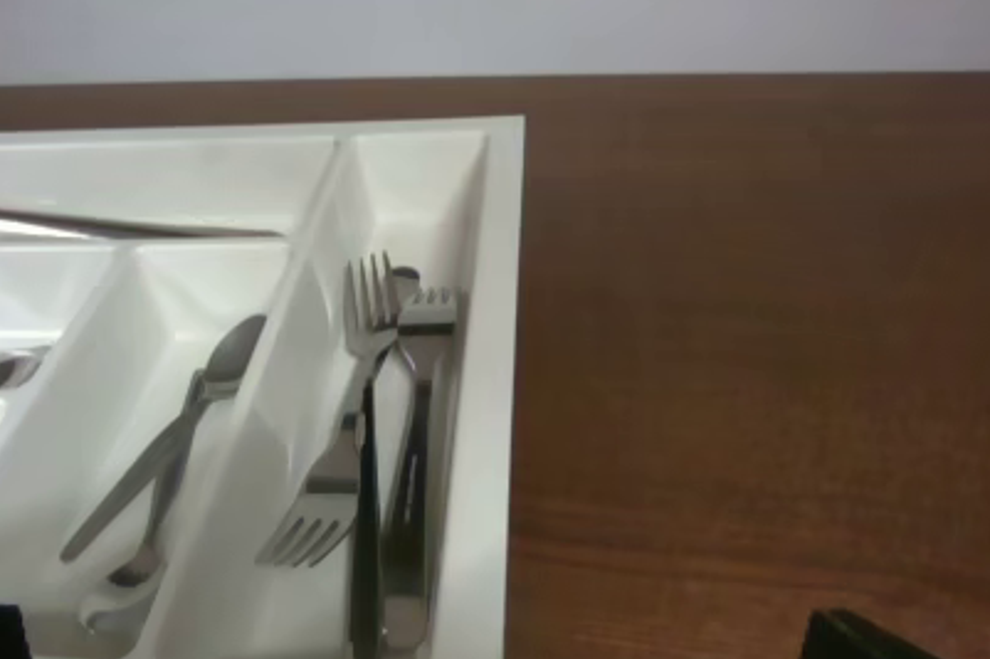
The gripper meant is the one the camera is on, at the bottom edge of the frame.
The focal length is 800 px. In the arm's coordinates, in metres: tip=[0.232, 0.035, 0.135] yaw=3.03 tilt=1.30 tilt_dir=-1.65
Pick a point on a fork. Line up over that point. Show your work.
Fork: at (317, 524)
Where the gripper would land: below the image
Offset right in the image: about -0.044 m
Offset up in the image: about 0.124 m
Image right, in the arm's axes = (cos(yaw), sin(yaw)) = (cos(3.03), sin(3.03)) = (-0.994, 0.111)
Image up, in the arm's axes = (-sin(yaw), cos(yaw)) = (-0.111, -0.994)
Move = offset right * image right + offset up * image up = -0.044 * (-0.994, 0.111) + 0.124 * (-0.111, -0.994) = (0.030, -0.128) m
Goal = tip + move = (0.232, 0.035) + (0.030, -0.128) = (0.262, -0.093) m
Length of the move = sqrt(0.030^2 + (-0.128)^2) = 0.131 m
Lined up to begin with (within 0.02 m)? 0.131 >= 0.02, so no
